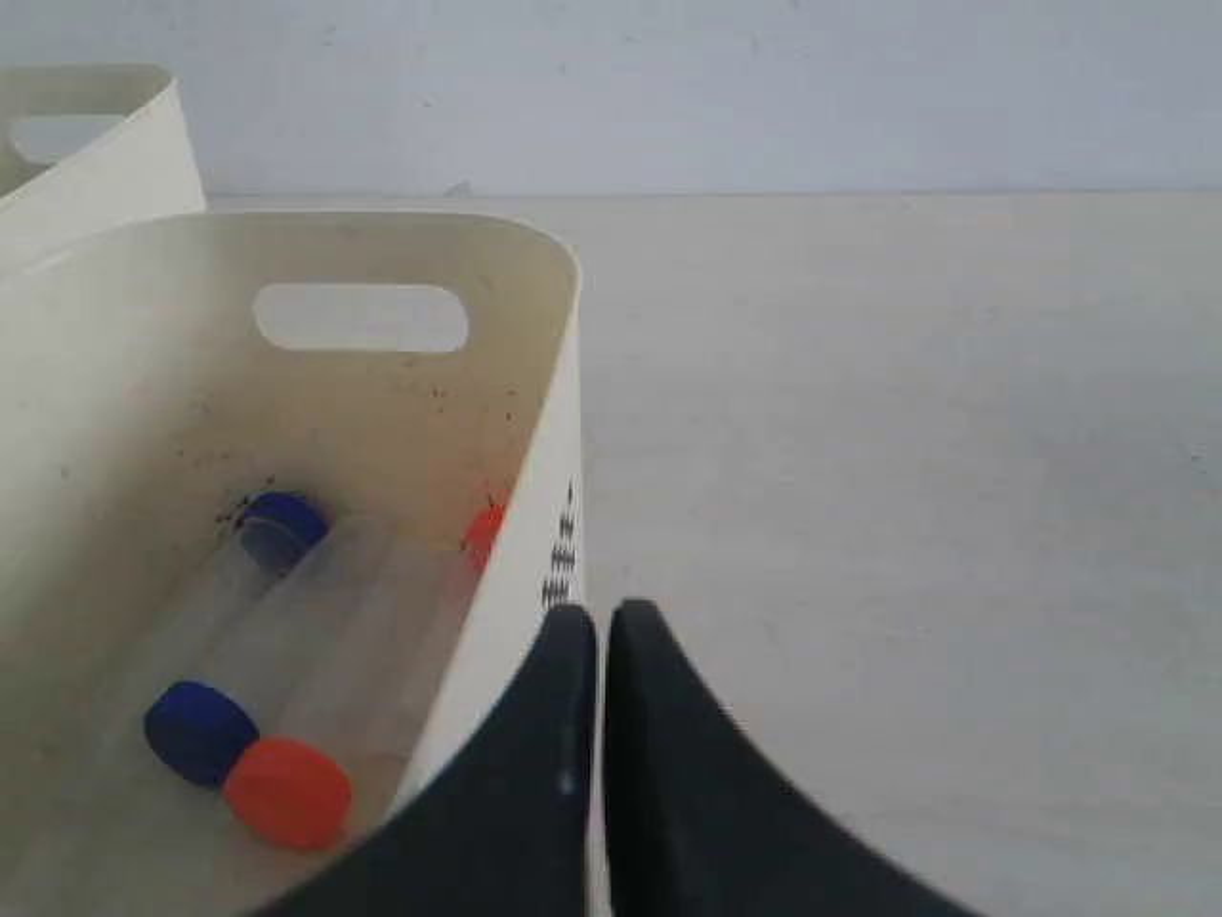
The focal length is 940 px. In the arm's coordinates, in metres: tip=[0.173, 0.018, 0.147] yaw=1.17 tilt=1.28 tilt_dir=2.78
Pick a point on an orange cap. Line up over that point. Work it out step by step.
Orange cap: at (289, 791)
Going straight down, the gripper lands: below the image
Error right in the image ≈ -0.102 m
Error up in the image ≈ 0.074 m
Image right, in the arm's axes = (cos(yaw), sin(yaw)) = (cos(1.17), sin(1.17)) = (0.390, 0.921)
Image up, in the arm's axes = (-sin(yaw), cos(yaw)) = (-0.921, 0.390)
Move = error right · image right + error up · image up = -0.102 · (0.390, 0.921) + 0.074 · (-0.921, 0.390) = (-0.108, -0.065) m
Target = tip + move = (0.173, 0.018) + (-0.108, -0.065) = (0.065, -0.047) m
Distance to move = √((-0.108)² + (-0.065)²) = 0.126 m
Lined up before moving (within 0.02 m)? 0.126 ≥ 0.02, so no
